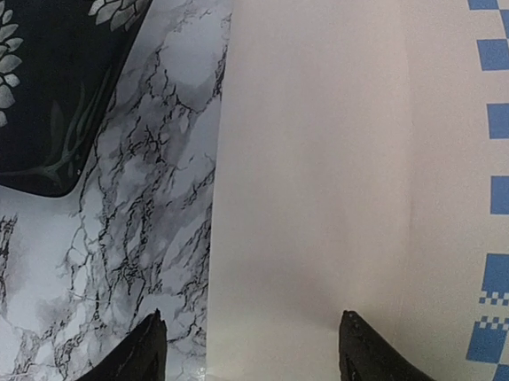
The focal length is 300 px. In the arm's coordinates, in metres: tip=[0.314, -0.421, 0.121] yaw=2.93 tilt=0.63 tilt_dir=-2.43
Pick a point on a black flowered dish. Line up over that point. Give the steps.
Black flowered dish: pixel (50, 22)
Where the gripper would land: (187, 262)
Offset right in the image ≈ -0.103 m
Offset up in the image ≈ 0.161 m
Image right, in the arm's axes = (cos(yaw), sin(yaw)) = (cos(2.93), sin(2.93)) = (-0.978, 0.210)
Image up, in the arm's axes = (-sin(yaw), cos(yaw)) = (-0.210, -0.978)
Move = offset right * image right + offset up * image up = -0.103 * (-0.978, 0.210) + 0.161 * (-0.210, -0.978) = (0.067, -0.179) m
Goal = tip + move = (0.314, -0.421) + (0.067, -0.179) = (0.381, -0.600) m
Length of the move = sqrt(0.067^2 + (-0.179)^2) = 0.191 m
Already lined up (within 0.02 m)? 0.191 >= 0.02, so no
